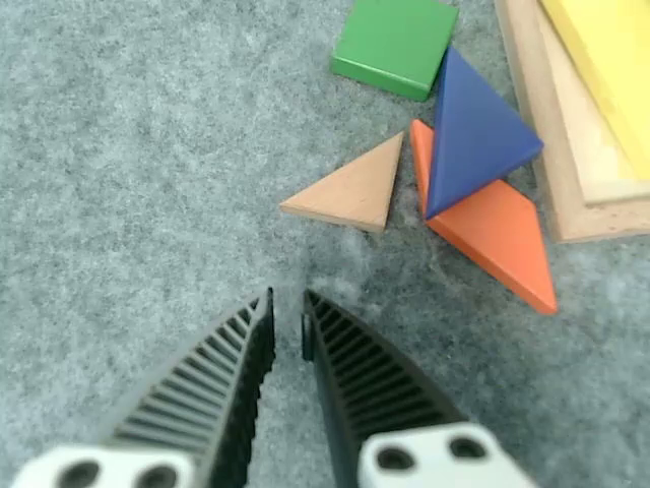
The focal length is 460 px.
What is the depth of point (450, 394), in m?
0.14
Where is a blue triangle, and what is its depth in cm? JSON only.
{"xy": [475, 126], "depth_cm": 14.7}
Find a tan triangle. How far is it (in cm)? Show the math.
Pixel: (349, 191)
Opposite edges: (340, 167), (377, 231)
Apparent size = sqrt((377 - 340)**2 + (231 - 167)**2) = 74 px
True size ~ 2.4 cm
Distance from the camera = focal length * true size / apparent size = 460 * 2.4 / 74 = 14.9 cm
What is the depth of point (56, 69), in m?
0.18
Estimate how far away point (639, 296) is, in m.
0.14
